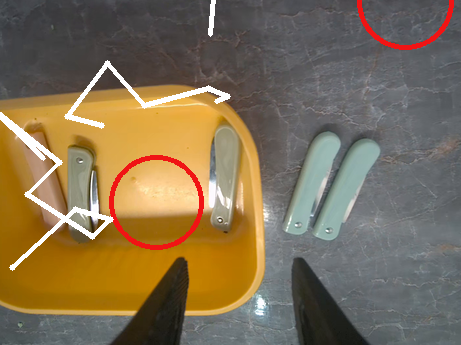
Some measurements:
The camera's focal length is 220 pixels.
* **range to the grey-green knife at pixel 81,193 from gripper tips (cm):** 19
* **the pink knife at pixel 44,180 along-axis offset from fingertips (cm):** 11
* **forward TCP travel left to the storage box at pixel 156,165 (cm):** 12
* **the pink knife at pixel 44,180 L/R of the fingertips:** left
